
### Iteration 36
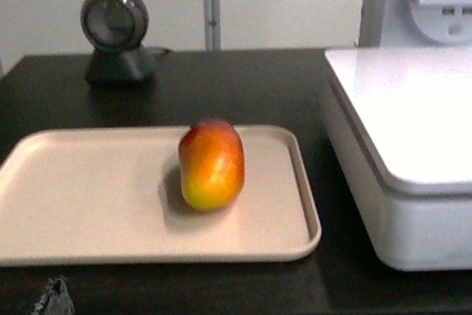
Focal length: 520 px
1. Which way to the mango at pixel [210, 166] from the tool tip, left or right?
Left
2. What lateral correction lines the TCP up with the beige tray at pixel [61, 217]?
Left by 15.9 cm

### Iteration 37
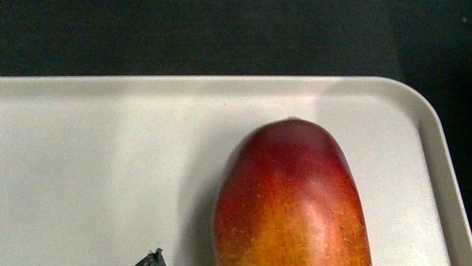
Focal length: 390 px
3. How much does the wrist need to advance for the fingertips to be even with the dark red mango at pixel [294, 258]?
2.1 cm
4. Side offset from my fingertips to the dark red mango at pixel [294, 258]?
Left by 0.7 cm
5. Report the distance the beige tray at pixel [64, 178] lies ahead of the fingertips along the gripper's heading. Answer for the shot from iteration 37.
9.3 cm
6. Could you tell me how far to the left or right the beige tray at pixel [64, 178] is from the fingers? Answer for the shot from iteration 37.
Left by 12.1 cm
